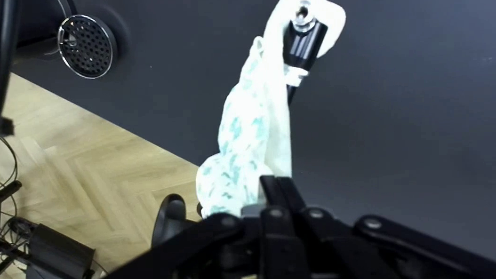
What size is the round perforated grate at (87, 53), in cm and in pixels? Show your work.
Actual span ≈ 9.1 cm
Endpoints: (87, 16), (87, 77)
Span in pixels = 77 - 16 = 61 px
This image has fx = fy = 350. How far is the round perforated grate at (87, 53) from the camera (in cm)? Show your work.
Depth = focal length × actual span / span in pixels = 350 × 9.1 / 61 = 52.2 cm
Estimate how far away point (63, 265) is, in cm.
196.8
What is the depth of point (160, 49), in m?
0.517
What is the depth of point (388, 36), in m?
0.439
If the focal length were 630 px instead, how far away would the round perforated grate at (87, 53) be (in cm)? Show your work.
Depth = focal length × actual span / span in pixels = 630 × 9.1 / 61 = 94.0 cm
